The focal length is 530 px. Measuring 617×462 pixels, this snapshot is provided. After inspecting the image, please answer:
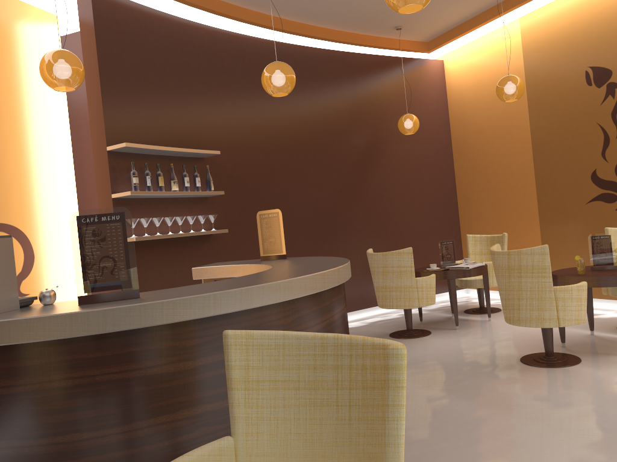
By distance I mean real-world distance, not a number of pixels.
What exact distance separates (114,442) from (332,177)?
220 inches

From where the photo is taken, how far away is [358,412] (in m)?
1.62

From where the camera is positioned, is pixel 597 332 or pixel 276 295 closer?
pixel 276 295

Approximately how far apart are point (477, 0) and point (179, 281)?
16.6 feet

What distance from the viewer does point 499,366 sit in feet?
14.8

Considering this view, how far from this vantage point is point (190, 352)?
2288 mm

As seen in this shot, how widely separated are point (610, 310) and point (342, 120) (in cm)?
417

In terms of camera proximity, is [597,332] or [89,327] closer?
[89,327]

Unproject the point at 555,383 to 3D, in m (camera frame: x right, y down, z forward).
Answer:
(1.83, 1.13, 3.96)

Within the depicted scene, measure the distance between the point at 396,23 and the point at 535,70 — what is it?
6.41 feet

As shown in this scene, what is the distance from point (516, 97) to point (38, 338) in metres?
5.31

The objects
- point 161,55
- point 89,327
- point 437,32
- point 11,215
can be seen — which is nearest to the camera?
point 89,327

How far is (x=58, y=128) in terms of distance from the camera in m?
5.44

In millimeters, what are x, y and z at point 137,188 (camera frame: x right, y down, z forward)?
(-1617, -401, 5041)

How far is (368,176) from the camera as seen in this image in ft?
25.5

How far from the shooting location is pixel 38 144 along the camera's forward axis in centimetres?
520

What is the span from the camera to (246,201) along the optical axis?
6.45 m

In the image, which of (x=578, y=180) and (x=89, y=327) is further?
(x=578, y=180)

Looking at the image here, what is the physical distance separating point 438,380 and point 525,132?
14.4ft

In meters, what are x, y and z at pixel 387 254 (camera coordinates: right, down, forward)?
(0.85, 0.25, 5.79)

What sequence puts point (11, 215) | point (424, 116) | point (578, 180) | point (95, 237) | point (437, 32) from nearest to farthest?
1. point (95, 237)
2. point (11, 215)
3. point (578, 180)
4. point (437, 32)
5. point (424, 116)

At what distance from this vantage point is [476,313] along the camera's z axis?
694 cm

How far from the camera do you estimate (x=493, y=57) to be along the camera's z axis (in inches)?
303
